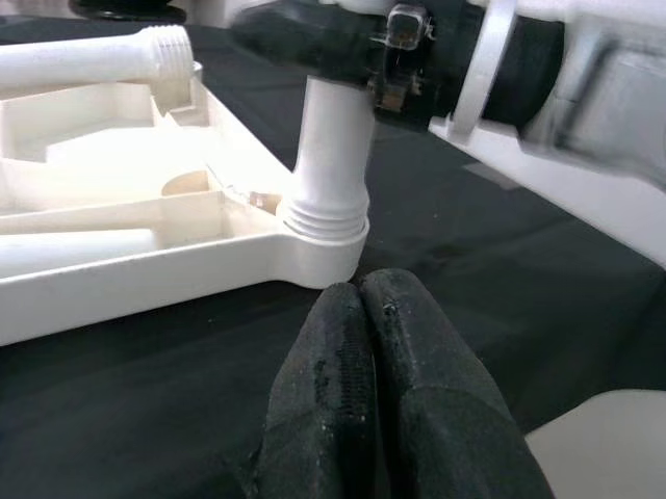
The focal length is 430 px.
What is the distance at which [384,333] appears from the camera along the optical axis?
7.2 cm

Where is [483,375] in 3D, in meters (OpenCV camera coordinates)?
(0.022, 0.019, 0.064)

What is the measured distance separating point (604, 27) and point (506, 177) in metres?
0.32

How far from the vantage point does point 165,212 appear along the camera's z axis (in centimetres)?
24.5

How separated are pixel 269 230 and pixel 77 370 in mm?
120

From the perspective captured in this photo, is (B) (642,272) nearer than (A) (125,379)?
No

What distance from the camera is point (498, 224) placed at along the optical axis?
38.1 cm

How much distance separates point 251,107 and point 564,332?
1.316 feet

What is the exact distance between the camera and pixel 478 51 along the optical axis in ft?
0.54

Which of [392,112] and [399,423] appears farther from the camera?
[392,112]

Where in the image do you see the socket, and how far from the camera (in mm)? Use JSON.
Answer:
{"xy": [319, 264], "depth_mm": 246}

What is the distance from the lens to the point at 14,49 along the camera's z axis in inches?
13.11

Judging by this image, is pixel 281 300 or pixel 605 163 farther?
pixel 281 300

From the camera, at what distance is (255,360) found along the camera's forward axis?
8.74 inches

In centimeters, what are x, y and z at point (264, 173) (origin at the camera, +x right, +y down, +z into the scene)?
(-5.3, -5.6, 30.1)

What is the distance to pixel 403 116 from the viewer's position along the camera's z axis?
7.60 inches

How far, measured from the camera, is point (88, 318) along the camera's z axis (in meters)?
0.21

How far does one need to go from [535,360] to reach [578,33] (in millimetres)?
193
